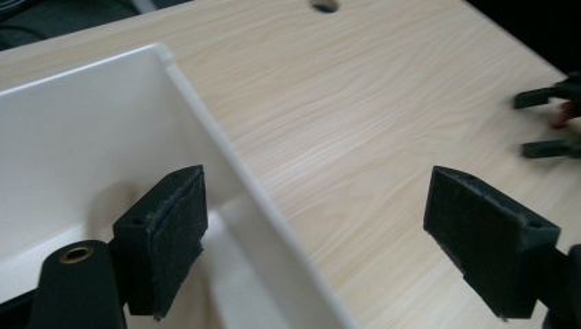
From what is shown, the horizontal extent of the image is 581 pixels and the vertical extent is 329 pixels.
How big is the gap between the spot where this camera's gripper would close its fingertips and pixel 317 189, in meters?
0.195

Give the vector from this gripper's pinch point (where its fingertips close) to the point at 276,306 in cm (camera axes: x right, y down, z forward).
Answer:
(-2.2, 11.1, 13.4)

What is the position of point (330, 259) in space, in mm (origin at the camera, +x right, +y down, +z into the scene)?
(37, 88, 276)

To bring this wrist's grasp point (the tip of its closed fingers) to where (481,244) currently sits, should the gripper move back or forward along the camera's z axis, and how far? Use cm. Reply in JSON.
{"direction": "back", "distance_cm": 4.0}

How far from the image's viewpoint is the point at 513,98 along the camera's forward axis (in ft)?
1.367

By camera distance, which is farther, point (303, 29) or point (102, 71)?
point (303, 29)

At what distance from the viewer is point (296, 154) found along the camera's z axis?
32.3 centimetres

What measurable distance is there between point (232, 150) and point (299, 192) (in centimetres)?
8.4

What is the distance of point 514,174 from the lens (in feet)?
1.164

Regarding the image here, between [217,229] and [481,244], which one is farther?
[217,229]

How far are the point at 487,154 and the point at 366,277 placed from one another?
0.227 meters

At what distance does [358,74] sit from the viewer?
1.298 ft

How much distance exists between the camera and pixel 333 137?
0.340 m

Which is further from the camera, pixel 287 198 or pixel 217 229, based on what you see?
pixel 287 198

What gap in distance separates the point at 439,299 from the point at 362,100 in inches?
9.20

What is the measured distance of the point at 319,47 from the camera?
40.9cm

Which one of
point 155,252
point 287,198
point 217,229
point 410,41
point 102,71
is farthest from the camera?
point 410,41

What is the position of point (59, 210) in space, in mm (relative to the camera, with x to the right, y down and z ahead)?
(-185, 37, 236)

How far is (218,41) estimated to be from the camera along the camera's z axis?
386 millimetres

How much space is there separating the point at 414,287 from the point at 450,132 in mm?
202

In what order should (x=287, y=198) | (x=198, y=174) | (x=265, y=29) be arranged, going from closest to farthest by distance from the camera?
(x=198, y=174) < (x=287, y=198) < (x=265, y=29)

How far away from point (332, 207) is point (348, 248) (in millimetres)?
43

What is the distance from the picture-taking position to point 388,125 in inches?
14.24

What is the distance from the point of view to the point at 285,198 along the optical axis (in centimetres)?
29.8

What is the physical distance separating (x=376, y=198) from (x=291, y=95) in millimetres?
157

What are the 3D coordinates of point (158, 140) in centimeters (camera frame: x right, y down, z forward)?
(-11.0, -2.0, 24.6)

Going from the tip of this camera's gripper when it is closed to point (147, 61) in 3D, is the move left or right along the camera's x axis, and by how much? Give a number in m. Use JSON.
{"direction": "left", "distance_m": 0.102}
